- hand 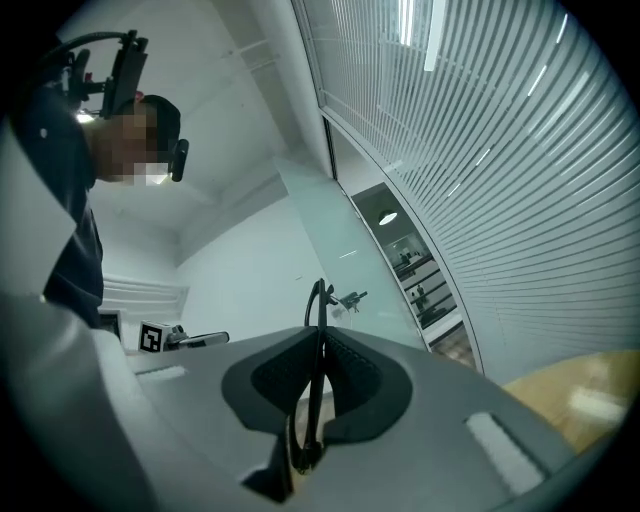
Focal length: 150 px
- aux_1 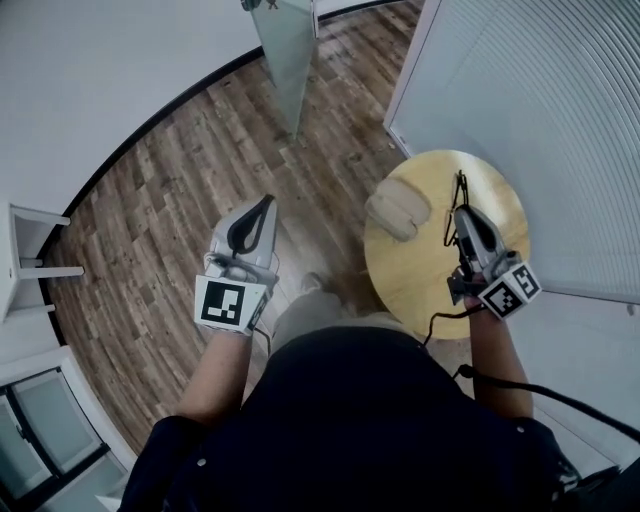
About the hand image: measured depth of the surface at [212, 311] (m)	1.78
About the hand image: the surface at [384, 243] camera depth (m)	3.18
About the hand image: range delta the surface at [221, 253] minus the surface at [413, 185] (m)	1.39
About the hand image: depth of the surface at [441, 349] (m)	1.23
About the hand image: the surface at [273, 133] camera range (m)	1.77
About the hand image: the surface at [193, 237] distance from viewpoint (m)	2.21
